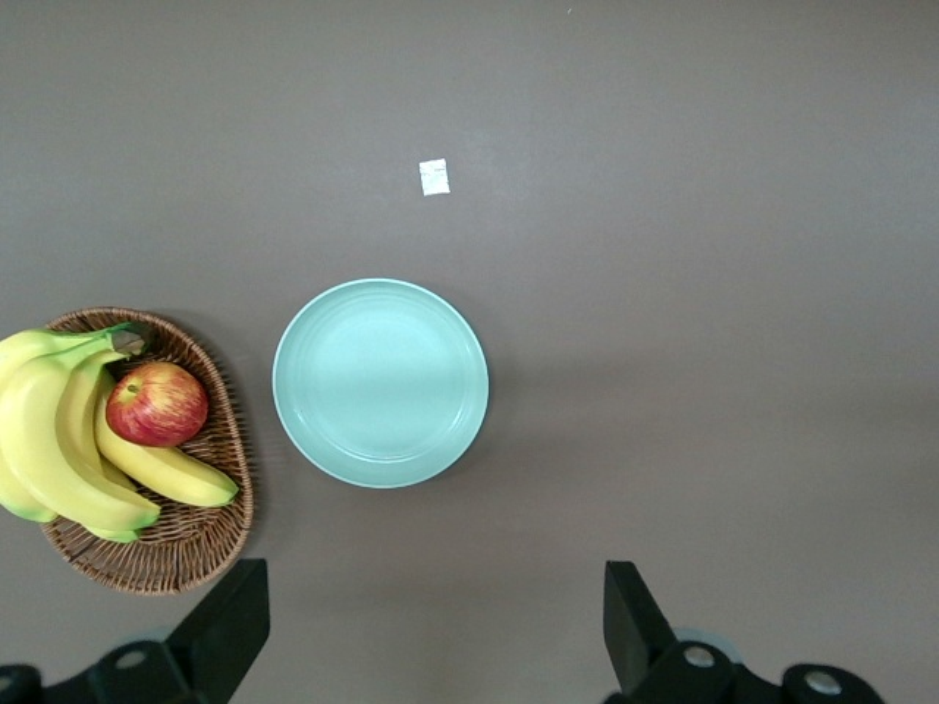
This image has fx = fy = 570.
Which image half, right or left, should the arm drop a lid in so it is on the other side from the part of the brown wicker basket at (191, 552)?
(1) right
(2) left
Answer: (1)
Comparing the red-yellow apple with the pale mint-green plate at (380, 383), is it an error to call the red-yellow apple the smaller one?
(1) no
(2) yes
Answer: (1)
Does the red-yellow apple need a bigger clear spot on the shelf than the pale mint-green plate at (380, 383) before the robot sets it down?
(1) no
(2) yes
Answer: (1)
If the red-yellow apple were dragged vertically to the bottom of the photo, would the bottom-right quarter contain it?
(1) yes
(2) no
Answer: (2)
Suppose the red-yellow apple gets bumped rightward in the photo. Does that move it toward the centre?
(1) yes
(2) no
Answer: (1)
